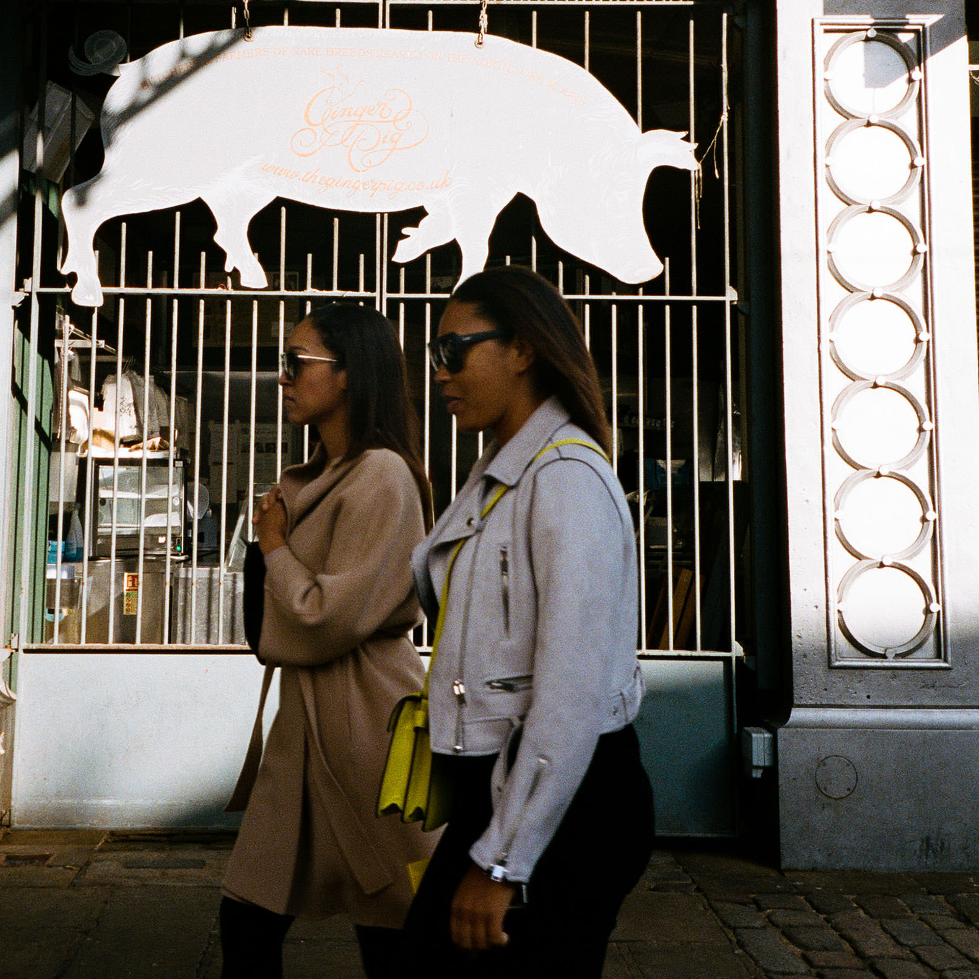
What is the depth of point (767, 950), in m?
4.62
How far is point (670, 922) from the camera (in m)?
4.94
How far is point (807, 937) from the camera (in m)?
4.78
